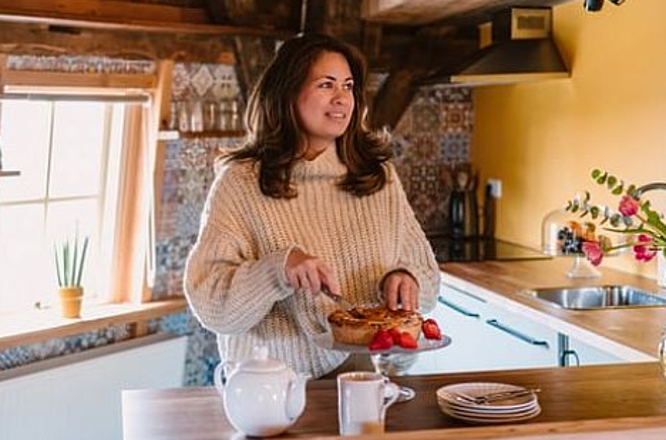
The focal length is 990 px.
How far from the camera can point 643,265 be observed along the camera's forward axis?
398cm

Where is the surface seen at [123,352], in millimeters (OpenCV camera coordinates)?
(-947, 597, 4452)

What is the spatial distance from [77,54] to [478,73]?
1.75 m

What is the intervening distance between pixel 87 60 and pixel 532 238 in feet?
7.51

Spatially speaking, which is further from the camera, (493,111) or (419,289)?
(493,111)

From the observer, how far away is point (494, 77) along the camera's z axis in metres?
4.43

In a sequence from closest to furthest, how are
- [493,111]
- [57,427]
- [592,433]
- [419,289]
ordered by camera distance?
[592,433] < [419,289] < [57,427] < [493,111]

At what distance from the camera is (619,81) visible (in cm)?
416

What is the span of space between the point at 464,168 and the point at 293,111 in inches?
129

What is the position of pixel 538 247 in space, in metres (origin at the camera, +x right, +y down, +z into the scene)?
(0.99, 0.13, 4.89)

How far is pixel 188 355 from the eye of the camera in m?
4.93

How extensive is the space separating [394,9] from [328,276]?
268 cm

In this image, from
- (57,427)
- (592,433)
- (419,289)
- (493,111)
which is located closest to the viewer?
(592,433)

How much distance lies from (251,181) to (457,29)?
318 cm

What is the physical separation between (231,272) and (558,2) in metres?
2.87

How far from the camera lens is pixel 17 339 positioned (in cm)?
407

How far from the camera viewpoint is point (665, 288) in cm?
376

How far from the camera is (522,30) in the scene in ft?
15.3

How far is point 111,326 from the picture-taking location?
178 inches

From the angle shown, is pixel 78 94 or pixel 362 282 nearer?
pixel 362 282

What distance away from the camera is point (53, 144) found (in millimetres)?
4366

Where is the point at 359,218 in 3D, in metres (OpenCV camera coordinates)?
(0.06, 0.00, 2.35)

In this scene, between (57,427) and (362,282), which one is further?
(57,427)
